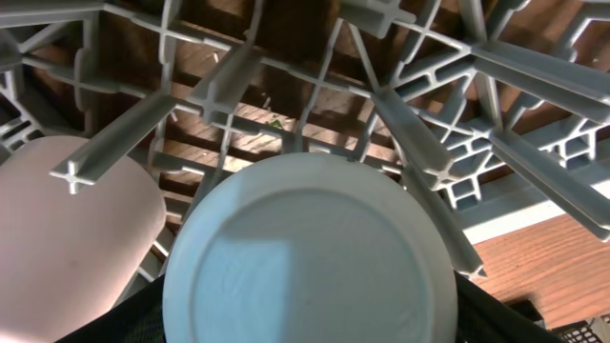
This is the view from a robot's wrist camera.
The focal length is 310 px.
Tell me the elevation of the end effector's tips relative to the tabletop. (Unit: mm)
112 mm
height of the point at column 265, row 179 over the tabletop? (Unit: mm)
112 mm
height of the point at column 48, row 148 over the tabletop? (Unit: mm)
55 mm
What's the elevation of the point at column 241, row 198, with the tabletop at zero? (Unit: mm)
115 mm
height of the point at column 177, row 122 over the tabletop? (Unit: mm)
0 mm
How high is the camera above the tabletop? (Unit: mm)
174 mm
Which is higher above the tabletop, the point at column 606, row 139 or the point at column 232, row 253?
the point at column 232, row 253
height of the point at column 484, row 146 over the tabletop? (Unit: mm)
18 mm
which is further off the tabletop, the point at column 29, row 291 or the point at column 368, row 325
the point at column 368, row 325
